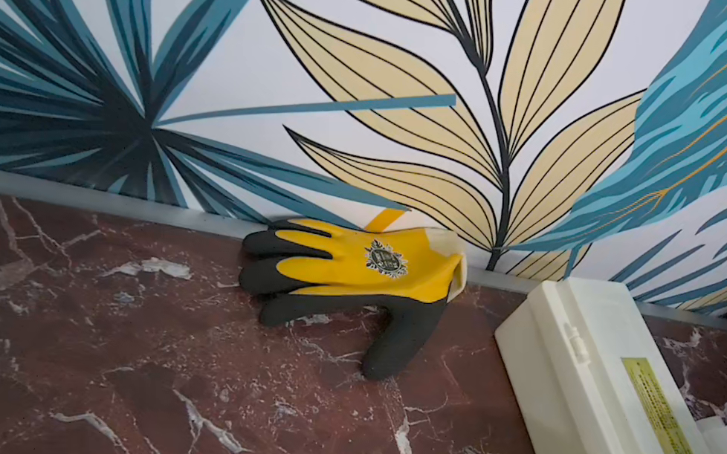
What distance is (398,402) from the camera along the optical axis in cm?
37.2

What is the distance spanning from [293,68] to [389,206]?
0.152 m

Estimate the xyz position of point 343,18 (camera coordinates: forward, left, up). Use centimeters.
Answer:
(34.3, 1.3, 12.3)

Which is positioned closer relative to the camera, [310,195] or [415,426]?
[415,426]

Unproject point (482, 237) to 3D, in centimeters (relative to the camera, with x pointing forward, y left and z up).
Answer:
(51.4, -12.2, -1.2)

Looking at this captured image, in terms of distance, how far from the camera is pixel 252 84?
36.4cm

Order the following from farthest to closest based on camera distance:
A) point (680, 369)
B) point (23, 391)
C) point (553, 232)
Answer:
point (680, 369) > point (553, 232) > point (23, 391)

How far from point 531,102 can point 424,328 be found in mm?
188

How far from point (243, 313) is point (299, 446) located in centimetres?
10.1

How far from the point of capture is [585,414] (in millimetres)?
347

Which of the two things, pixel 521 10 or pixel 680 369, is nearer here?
pixel 521 10

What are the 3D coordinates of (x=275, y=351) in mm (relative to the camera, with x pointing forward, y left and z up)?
(357, 64, -86)

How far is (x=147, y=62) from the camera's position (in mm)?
343

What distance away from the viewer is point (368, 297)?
387 mm

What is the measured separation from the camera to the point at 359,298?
0.383 meters

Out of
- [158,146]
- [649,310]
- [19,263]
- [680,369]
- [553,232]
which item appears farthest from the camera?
[649,310]

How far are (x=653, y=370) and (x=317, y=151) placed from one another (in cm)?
31.4

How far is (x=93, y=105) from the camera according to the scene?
1.171 ft

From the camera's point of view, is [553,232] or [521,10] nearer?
[521,10]

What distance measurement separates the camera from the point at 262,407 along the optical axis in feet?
1.070

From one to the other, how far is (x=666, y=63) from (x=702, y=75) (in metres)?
0.041

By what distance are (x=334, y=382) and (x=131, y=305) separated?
5.86 inches

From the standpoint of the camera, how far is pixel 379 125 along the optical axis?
1.321 feet
